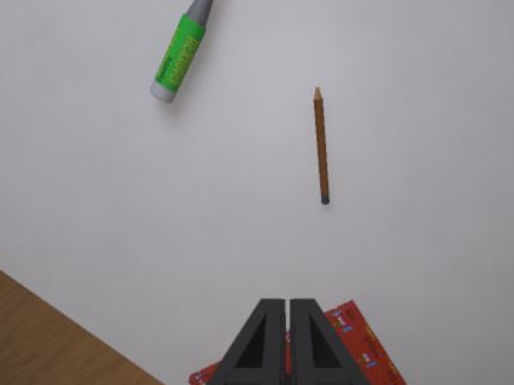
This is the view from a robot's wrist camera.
Question: how much do we shift the wrist sideways to center the fingers on the surface at (144, 202)
Answer: Left by 5.3 inches

Question: how much do we shift the wrist sideways to center the fingers on the marker at (186, 40)
Answer: Left by 2.9 inches

Question: how much do we shift the wrist sideways to center the fingers on the pencil at (321, 145)
Answer: Right by 1.2 inches

Question: how much do we shift the wrist sideways to center the fingers on the surface at (173, 22)
Answer: Left by 3.4 inches

Question: how far in front of the tool tip is the marker at (186, 40), along the approach
Answer: 9.4 inches

Question: My hand camera: how far up or down to the marker at (186, 40) from my aim?
Answer: Up by 2.3 inches

